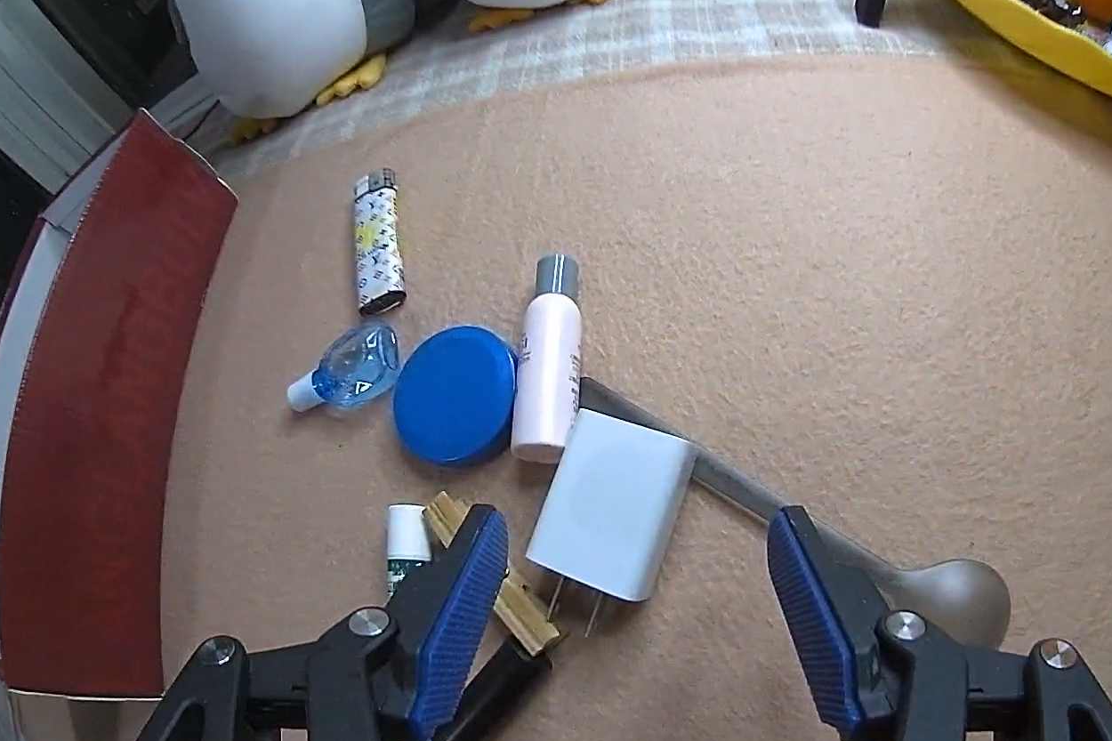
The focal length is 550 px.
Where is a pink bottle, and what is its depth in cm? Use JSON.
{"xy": [551, 356], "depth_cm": 17.2}
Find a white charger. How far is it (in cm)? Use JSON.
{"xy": [620, 480], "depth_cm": 14.7}
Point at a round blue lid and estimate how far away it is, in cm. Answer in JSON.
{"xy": [452, 404], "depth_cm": 17.8}
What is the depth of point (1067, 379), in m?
0.152
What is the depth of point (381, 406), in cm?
20.0
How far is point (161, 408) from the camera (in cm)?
21.5
